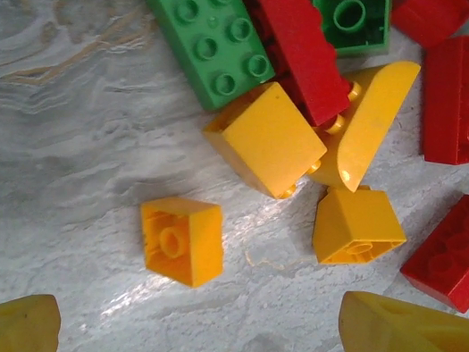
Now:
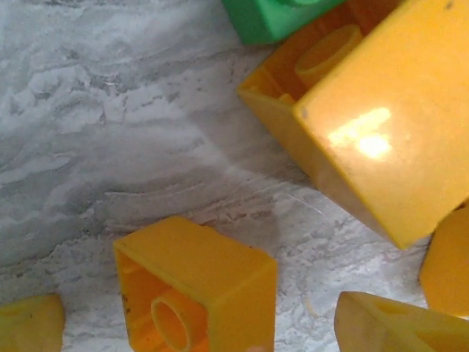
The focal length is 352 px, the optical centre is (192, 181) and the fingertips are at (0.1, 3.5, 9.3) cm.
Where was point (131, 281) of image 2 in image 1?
[149, 226]
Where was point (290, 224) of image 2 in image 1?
[233, 205]
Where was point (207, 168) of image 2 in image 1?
[187, 171]
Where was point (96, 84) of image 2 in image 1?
[134, 127]
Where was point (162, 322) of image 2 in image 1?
[165, 244]
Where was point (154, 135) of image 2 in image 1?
[161, 153]
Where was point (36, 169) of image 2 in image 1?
[102, 168]
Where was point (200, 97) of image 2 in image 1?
[183, 135]
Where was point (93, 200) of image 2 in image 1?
[128, 186]
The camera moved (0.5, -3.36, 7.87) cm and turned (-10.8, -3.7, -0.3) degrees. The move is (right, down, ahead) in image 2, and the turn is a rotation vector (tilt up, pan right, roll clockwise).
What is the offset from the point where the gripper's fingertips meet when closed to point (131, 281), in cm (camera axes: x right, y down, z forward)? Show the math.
Same point in image 1: (149, 226)
Lens distortion: small
Corrected for the turn = (149, 226) rotated by (10.8, 3.7, 0.3) degrees = (172, 159)
Disparity in y = 159 - 281 = -122 px
Pixels from centre = 159 - 181 = -22 px
Depth = (focal length * move down - pixels from centre * move ahead) / disparity = (352 * (-3.36) - (-22) * 7.87) / (-122) = (-1182.72 - (-173.14)) / (-122) = -1009.58 / (-122) = 8.3 cm
Right of the camera = (x - centre x) * depth / focal length = (131 - 192) * 8.3 / 352 = -1.4 cm
Down from the camera = (y - centre y) * depth / focal length = (281 - 181) * 8.3 / 352 = 2.4 cm
From the fingertips = (right, down, depth) - fingertips = (-1.4, 2.4, 8.3) - (0.1, 3.5, 9.3) = (-1.5, -1.1, -1.0) cm
Between the fingers? maybe
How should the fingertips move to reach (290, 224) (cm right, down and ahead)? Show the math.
Same point in image 1: (233, 205)
Lens distortion: small
Corrected for the turn = (233, 205) rotated by (10.8, 3.7, 0.3) degrees = (257, 139)
Disparity in y = 139 - 224 = -85 px
Pixels from centre = 139 - 181 = -42 px
Depth = (focal length * move down - pixels from centre * move ahead) / disparity = (352 * (-3.36) - (-42) * 7.87) / (-85) = (-1182.72 - (-330.54)) / (-85) = -852.18 / (-85) = 10.0 cm
Right of the camera = (x - centre x) * depth / focal length = (290 - 192) * 10.0 / 352 = 2.8 cm
Down from the camera = (y - centre y) * depth / focal length = (224 - 181) * 10.0 / 352 = 1.2 cm
From the fingertips = (right, down, depth) - fingertips = (2.8, 1.2, 10.0) - (0.1, 3.5, 9.3) = (2.7, -2.3, 0.7) cm
Between the fingers? no
